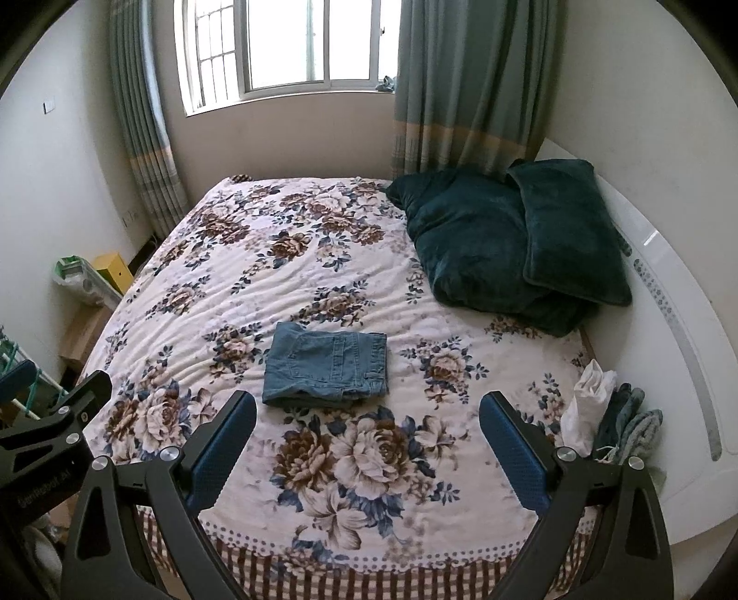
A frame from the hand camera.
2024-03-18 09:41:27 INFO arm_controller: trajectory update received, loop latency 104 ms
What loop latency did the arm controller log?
104 ms

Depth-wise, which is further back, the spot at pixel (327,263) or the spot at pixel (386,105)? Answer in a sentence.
Of the spot at pixel (327,263) and the spot at pixel (386,105), the one sitting further away is the spot at pixel (386,105).

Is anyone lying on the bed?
No, nobody is.

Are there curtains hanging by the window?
Yes, there are.

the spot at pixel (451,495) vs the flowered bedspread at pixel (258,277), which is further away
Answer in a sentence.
For the spot at pixel (451,495) versus the flowered bedspread at pixel (258,277), the deeper object is the flowered bedspread at pixel (258,277).

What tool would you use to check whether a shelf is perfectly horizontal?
A spirit level.

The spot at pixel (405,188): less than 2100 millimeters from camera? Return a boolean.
True

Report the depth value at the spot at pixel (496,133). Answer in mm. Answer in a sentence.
The camera is separated from the spot at pixel (496,133) by 1367 millimeters.

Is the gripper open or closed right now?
It's open.

